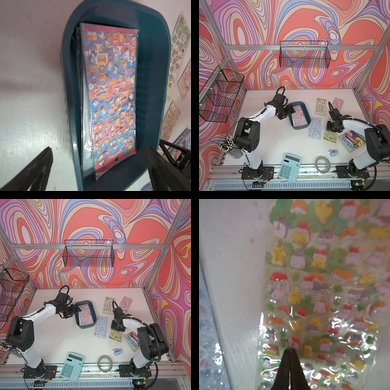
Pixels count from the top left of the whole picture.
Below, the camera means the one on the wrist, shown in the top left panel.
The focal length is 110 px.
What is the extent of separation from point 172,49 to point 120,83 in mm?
216

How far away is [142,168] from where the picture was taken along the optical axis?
0.638 feet

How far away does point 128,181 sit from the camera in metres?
0.175

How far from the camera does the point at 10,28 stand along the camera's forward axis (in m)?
0.112

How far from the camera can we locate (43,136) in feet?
0.505

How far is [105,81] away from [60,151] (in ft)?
0.411

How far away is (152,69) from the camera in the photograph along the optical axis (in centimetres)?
19.4

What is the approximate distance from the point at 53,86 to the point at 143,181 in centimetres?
40.3

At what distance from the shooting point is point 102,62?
14.7cm

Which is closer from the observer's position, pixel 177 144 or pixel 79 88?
pixel 79 88

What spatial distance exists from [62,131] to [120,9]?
0.171 m

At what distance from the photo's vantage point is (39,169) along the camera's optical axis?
7.8cm

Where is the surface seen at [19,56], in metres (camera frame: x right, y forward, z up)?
(-0.084, 0.121, 0.041)

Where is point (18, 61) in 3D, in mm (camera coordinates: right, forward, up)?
(-86, 121, 36)

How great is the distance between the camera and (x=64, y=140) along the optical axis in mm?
172

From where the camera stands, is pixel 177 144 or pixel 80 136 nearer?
pixel 80 136
